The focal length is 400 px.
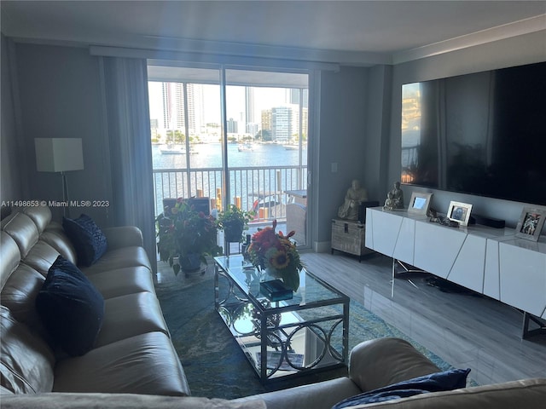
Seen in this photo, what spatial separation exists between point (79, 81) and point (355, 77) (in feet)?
9.93

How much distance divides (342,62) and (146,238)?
288cm

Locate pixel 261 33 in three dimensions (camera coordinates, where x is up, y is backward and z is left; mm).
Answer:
(1531, -3576, 103)

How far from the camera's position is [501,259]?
291cm

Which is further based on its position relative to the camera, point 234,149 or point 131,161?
point 234,149

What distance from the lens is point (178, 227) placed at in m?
3.86

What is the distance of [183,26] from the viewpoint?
3385 millimetres

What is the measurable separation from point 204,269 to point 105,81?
6.89ft

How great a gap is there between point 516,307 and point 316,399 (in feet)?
6.72

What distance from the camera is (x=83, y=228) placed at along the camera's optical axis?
3.16 meters

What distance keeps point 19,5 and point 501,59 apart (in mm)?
3762

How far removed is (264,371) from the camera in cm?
226

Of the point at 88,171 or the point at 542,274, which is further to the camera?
the point at 88,171

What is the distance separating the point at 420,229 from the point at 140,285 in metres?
2.47

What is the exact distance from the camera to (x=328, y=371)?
2400 mm

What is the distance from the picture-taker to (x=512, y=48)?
129 inches

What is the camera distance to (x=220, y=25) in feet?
10.9

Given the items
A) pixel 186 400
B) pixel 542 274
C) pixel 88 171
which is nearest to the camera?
pixel 186 400

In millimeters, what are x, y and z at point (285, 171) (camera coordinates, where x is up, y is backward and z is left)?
(477, -5801, -180)

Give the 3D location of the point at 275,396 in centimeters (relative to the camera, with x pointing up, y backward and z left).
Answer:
(-72, -150, -1)

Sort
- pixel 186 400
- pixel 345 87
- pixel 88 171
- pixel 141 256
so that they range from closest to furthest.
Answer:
pixel 186 400
pixel 141 256
pixel 88 171
pixel 345 87

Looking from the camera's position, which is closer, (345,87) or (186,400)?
(186,400)

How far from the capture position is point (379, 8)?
111 inches
